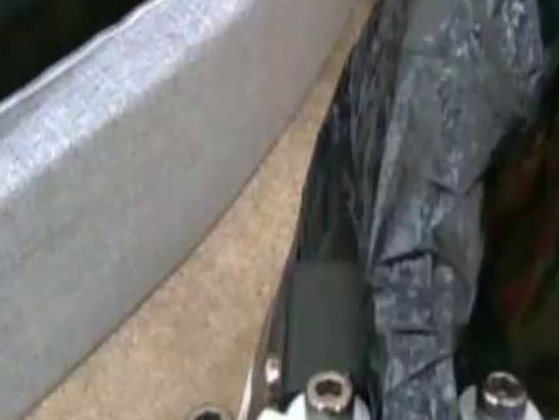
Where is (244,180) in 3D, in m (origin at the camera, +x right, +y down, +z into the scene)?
(-0.033, -0.021, 0.595)

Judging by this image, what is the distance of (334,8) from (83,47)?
0.316 m

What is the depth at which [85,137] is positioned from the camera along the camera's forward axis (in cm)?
39.8

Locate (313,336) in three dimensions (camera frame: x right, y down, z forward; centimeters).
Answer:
(0.6, 1.6, 10.2)

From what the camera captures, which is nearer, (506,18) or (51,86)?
(506,18)

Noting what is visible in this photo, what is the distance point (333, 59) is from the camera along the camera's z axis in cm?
70.8

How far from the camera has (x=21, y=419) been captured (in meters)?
0.479

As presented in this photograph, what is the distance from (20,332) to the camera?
1.404 ft

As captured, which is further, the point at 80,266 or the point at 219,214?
the point at 219,214

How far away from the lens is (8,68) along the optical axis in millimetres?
375

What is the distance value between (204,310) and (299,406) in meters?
0.456

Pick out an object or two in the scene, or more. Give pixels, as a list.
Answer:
- crinkly black bag (432, 175)

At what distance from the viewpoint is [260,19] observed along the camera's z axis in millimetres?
513

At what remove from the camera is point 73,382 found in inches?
19.63

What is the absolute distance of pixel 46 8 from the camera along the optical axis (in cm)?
37.6

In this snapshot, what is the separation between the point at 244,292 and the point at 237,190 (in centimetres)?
7.9

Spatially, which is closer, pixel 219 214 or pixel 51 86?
pixel 51 86
